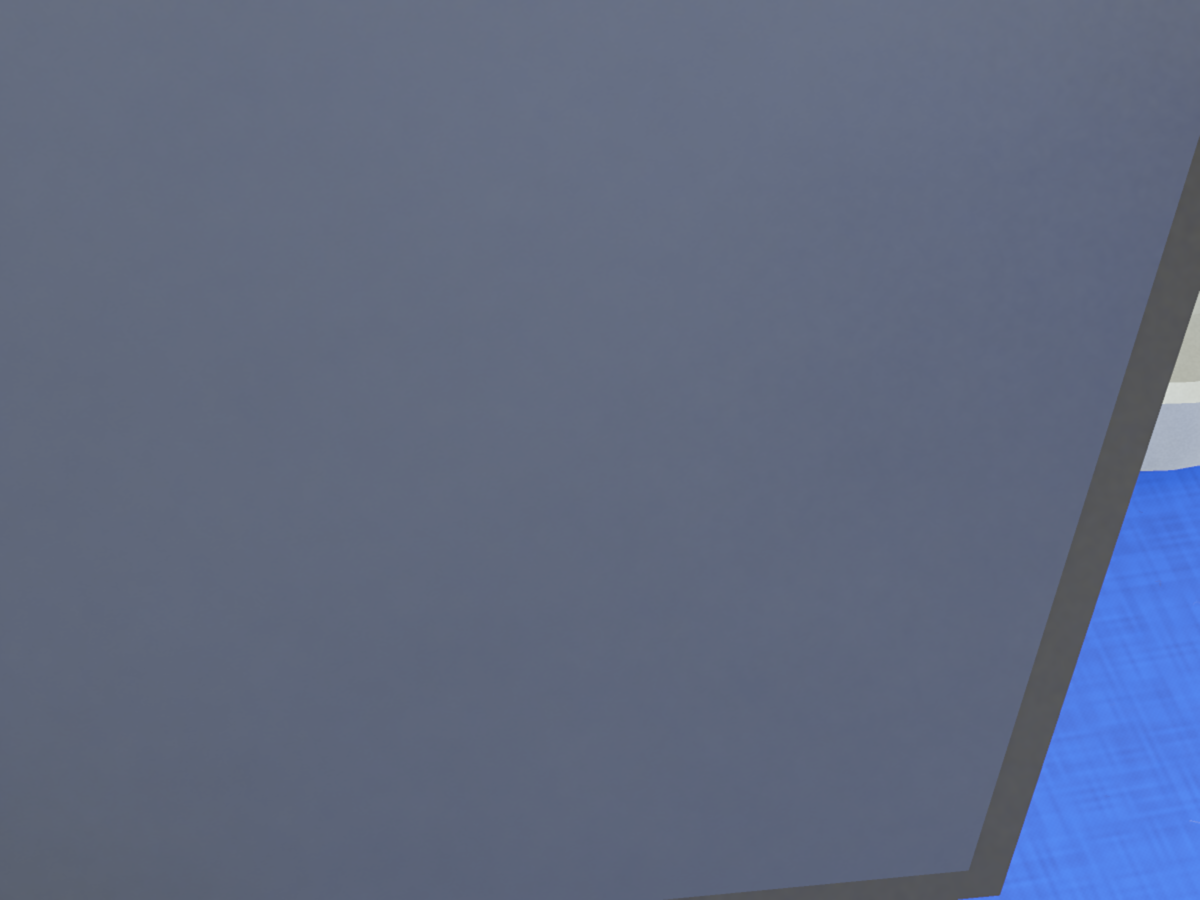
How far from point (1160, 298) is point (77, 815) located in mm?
214

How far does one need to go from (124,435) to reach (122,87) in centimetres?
7.2

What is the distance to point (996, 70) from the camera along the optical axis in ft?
1.54

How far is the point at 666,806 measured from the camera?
0.59 meters

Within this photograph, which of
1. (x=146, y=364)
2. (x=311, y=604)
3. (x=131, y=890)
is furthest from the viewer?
(x=131, y=890)

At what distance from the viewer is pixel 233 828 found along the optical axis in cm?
57.5

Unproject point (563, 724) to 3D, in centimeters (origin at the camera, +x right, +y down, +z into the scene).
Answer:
(-0.7, 5.0, 57.0)

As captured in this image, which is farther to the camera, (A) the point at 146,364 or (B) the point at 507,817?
(B) the point at 507,817

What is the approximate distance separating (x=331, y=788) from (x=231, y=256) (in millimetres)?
137

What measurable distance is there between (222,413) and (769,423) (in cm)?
9.2

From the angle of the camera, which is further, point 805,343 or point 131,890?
point 131,890

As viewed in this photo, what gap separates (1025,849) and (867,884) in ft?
0.51

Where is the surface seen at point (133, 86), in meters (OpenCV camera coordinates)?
(-0.066, -0.052, 0.441)

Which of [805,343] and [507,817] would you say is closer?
[805,343]

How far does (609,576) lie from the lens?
0.54m

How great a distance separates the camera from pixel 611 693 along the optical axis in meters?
0.56

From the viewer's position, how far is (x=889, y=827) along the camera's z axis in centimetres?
61.4

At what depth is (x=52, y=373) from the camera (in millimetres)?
480

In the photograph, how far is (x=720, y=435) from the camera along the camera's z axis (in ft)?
1.70

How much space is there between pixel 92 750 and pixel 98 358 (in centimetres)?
9.9

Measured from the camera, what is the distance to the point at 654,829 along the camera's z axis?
59.9 cm

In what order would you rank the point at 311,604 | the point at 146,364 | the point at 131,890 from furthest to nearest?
the point at 131,890 > the point at 311,604 > the point at 146,364

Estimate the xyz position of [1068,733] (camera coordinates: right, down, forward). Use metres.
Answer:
(0.121, 0.073, 0.801)
